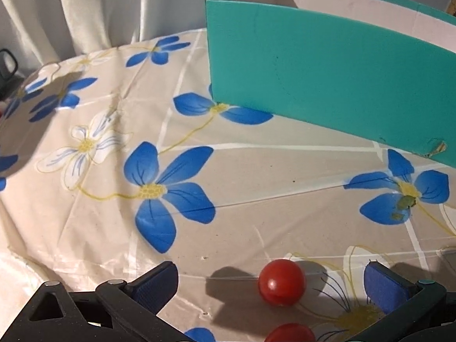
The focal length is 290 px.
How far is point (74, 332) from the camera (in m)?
0.06
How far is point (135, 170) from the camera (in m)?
0.23
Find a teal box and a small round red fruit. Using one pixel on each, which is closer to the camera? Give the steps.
Teal box: pixel (365, 63), depth ≈ 20.7 cm
Small round red fruit: pixel (280, 280), depth ≈ 15.3 cm
Comparison: 15.3 < 20.7
Closer to the camera: small round red fruit
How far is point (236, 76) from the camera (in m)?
0.26
